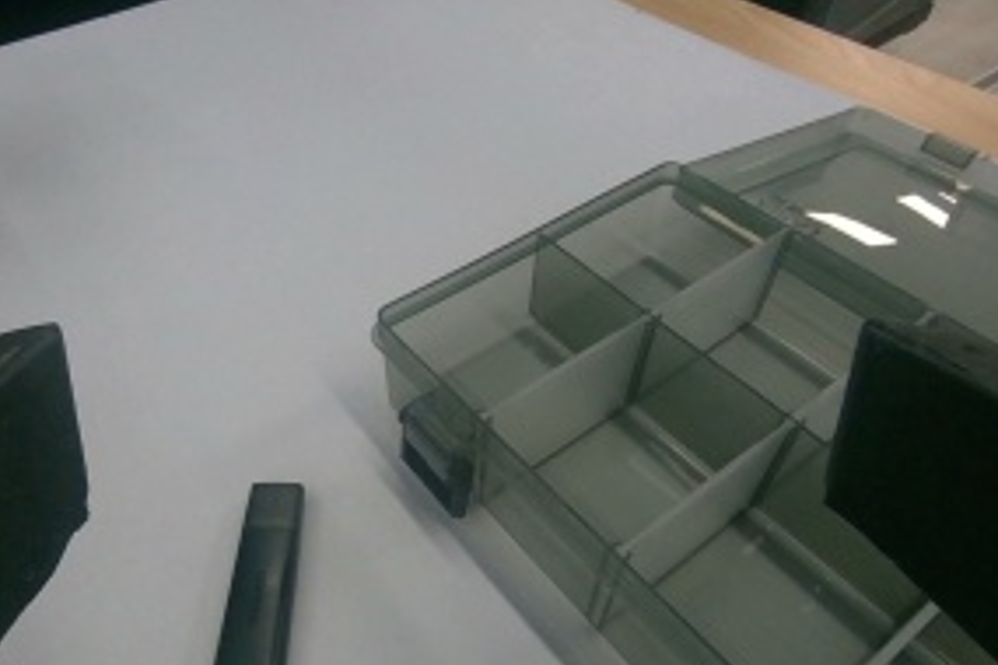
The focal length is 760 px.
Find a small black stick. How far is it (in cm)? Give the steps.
Location: (257, 589)
Opposite edges: (231, 588), (291, 595)
Apparent span = sqrt((291 - 231)^2 + (595 - 588)^2) = 60 px
Actual span ≈ 1.6 cm
Distance from the camera = focal length * actual span / apparent span = 760 * 1.6 / 60 = 20.3 cm
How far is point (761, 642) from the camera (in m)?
0.195
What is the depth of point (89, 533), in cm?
22.4
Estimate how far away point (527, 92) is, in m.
0.384
